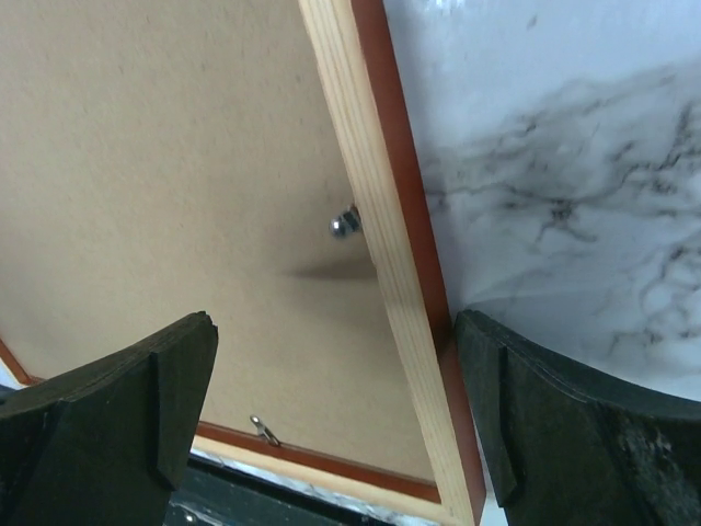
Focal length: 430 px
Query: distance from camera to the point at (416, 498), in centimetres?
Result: 20.2 cm.
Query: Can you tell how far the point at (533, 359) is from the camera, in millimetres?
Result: 96 mm.
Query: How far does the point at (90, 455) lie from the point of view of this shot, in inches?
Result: 3.1 in.
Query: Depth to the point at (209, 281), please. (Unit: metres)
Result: 0.206 m.
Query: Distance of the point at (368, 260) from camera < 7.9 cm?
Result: No.
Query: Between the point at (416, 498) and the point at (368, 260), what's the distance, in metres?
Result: 0.124 m.
